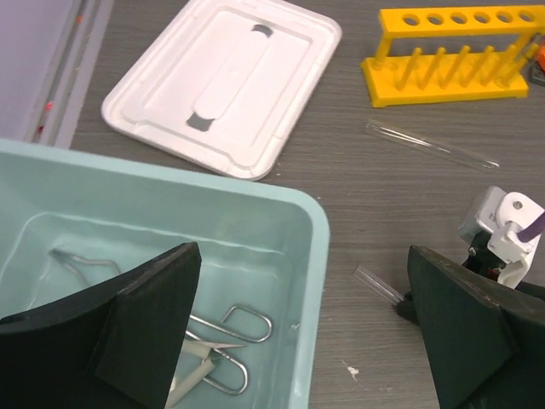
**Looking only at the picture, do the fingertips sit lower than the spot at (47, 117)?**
Yes.

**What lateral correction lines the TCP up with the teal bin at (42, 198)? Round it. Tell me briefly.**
Something like 9 in left.

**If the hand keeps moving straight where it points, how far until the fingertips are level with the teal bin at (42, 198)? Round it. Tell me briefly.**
5 in forward.

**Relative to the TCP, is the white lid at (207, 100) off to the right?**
No

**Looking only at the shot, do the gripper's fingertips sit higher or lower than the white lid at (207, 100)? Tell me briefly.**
In the shot, the gripper's fingertips appear lower than the white lid at (207, 100).

